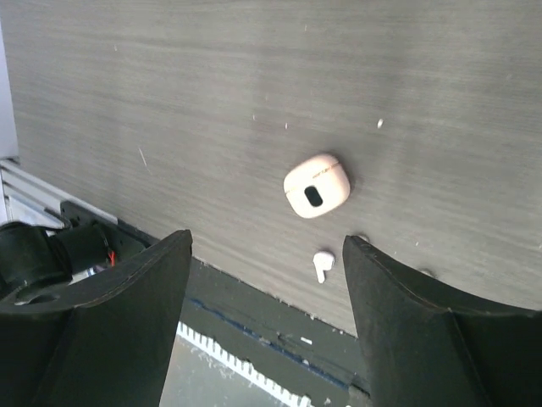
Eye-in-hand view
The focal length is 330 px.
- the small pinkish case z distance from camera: 0.258 m.
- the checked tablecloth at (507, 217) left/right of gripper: Not found.
